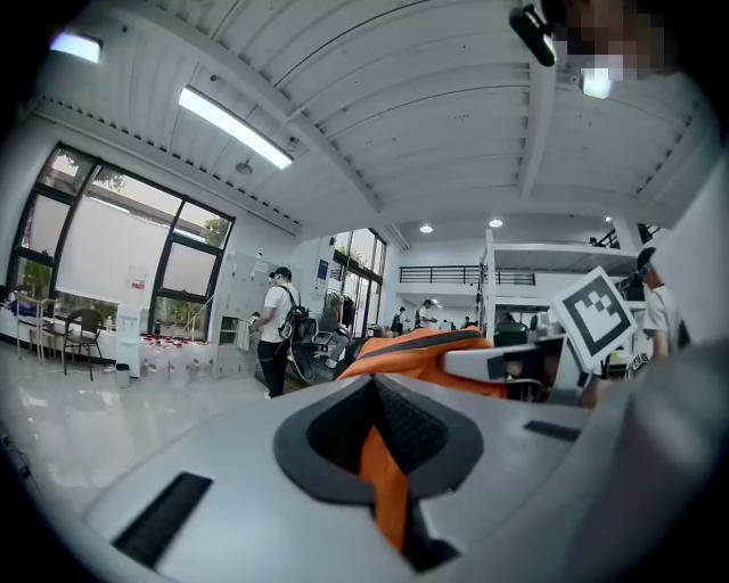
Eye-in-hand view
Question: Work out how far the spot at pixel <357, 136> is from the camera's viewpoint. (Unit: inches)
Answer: 56.0 inches

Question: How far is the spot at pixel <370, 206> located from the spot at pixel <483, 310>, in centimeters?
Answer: 197.7 centimeters

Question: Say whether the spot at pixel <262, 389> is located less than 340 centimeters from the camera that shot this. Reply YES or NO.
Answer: YES

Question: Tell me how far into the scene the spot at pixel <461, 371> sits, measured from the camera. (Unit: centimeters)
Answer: 15.9 centimeters

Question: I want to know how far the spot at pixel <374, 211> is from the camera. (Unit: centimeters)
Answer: 243.3 centimeters

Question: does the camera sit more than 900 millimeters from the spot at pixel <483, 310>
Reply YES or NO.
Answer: YES

